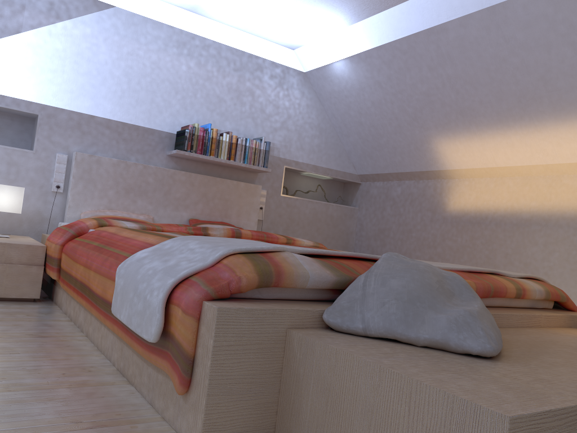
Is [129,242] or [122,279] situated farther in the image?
[129,242]

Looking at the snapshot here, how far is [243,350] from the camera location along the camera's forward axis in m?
1.26

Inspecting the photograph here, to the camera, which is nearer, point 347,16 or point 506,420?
point 506,420

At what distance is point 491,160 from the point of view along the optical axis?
4058mm

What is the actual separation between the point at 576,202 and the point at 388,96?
5.70ft

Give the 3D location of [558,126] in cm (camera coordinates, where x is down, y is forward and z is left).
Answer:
(-62, 346, -187)

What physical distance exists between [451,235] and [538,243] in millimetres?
794

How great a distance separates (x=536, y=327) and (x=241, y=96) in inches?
133

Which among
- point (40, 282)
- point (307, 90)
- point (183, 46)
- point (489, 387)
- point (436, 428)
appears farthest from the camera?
point (307, 90)

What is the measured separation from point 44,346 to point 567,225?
342 centimetres

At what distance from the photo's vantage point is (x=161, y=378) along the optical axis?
145cm

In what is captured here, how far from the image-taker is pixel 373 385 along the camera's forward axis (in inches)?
41.2

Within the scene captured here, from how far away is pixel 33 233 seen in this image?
3707 mm

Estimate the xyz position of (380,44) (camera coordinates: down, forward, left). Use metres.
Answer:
(-1.42, 4.12, -0.76)

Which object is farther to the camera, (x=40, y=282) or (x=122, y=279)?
(x=40, y=282)

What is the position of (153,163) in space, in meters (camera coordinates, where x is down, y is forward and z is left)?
(-0.44, 4.19, 1.13)

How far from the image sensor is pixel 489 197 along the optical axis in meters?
4.15

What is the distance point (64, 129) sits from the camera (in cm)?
380

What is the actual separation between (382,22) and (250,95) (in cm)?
137

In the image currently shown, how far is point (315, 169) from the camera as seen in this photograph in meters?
5.13

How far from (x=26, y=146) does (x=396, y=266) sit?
3.43m

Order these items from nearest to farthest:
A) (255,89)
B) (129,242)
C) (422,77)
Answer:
(129,242) < (422,77) < (255,89)

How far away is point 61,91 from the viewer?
3782 millimetres
